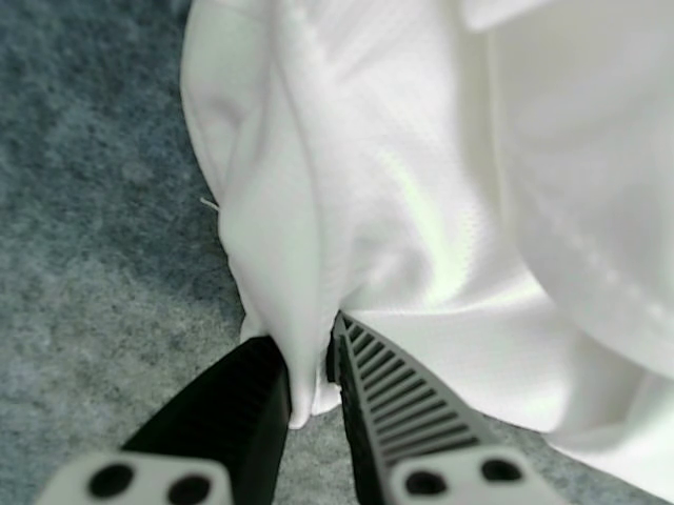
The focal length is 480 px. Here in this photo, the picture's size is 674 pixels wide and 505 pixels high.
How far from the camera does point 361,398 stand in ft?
0.38

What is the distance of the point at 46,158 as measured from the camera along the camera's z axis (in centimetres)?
9.5

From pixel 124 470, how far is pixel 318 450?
0.07m

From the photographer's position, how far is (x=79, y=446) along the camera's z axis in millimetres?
142

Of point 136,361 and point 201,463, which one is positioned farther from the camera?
point 136,361

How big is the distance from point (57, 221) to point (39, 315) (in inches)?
1.09

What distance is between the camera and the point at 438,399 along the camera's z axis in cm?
11.5

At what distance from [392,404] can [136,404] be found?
70 millimetres

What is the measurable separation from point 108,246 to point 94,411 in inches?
2.19

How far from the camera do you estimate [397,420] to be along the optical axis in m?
0.11

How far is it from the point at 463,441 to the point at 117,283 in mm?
85

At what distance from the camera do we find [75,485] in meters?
0.09

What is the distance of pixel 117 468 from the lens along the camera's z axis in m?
0.09

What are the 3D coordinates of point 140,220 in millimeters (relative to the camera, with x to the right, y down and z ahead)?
(-40, -6, 102)

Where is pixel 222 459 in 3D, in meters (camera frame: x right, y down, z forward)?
(-0.022, 0.044, 0.100)

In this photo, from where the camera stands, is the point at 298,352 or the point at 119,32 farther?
the point at 298,352

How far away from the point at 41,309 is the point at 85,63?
6.1cm

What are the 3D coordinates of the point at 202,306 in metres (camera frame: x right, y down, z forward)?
(-0.030, 0.014, 0.114)

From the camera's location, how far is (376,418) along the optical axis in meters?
0.11

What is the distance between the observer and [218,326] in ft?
0.39

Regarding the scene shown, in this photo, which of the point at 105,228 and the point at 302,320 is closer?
the point at 105,228
